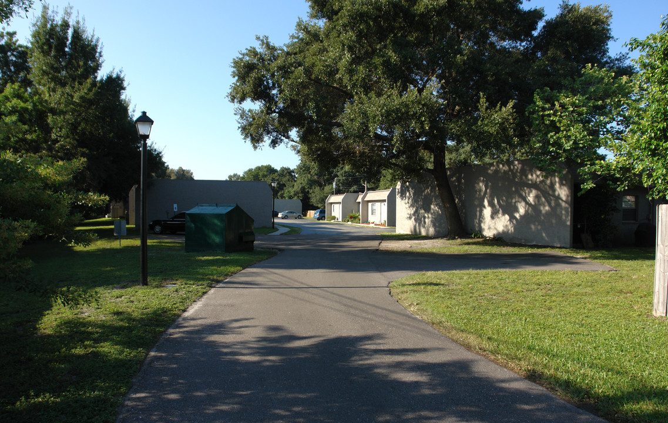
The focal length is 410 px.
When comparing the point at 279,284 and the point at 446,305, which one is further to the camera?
the point at 279,284

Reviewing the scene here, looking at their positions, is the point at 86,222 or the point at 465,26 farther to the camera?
the point at 86,222

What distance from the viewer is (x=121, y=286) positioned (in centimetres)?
885

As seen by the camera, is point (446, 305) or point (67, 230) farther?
point (446, 305)

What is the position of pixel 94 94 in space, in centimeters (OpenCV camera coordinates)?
(-1220, -595, 2114)

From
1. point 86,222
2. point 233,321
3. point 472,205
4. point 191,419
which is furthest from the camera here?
point 86,222

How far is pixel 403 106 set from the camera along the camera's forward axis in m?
14.1

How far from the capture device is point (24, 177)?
4.68 m

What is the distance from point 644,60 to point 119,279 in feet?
40.2

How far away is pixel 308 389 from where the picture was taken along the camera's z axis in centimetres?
401

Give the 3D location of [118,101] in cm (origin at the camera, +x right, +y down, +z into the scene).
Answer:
(-1277, -649, 2455)

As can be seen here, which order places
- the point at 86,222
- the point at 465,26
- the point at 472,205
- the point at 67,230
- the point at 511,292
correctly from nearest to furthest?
the point at 67,230, the point at 511,292, the point at 465,26, the point at 472,205, the point at 86,222

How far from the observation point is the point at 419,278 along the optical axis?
32.7 ft

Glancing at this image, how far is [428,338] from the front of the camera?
5535 mm

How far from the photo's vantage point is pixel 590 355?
15.6 ft

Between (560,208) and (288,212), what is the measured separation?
4975 centimetres

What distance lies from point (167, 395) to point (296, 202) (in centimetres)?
6610

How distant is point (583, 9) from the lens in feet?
56.8

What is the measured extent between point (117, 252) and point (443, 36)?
603 inches

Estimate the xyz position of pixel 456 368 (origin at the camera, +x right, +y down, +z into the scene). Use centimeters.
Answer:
(134, 171, 452)

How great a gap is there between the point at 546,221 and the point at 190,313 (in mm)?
15174

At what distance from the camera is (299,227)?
3909 cm

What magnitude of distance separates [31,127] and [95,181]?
4984 mm
